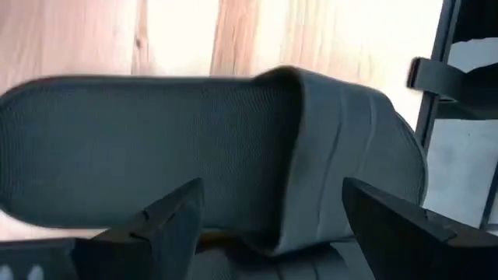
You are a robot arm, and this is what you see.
- Is the ribbed-strap slide located at x=234, y=157 at a distance of less than 3.8 inches from the tips of the gripper fingers? (Y/N)
- Y
